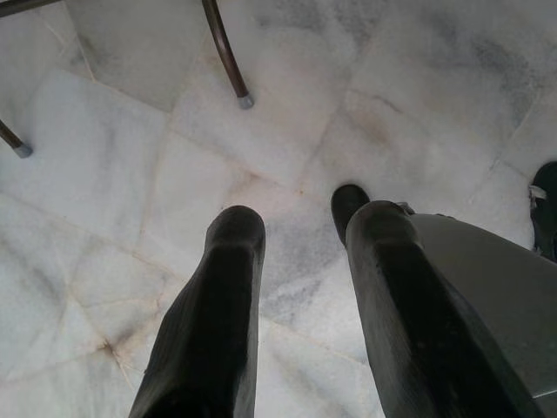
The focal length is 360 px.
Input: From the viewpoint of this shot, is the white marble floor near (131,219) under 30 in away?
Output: yes
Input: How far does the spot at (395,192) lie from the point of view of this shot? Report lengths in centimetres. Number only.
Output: 56.6
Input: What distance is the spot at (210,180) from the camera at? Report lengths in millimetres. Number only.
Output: 596
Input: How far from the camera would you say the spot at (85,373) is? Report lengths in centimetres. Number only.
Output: 66.7
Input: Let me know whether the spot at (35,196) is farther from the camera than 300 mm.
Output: yes
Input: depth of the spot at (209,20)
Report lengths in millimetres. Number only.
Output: 476
